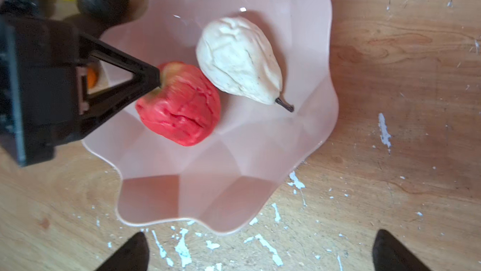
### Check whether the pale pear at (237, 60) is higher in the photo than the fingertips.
yes

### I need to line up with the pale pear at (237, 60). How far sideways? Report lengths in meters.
0.018 m left

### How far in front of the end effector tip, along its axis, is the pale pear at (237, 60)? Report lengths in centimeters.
14.1 cm

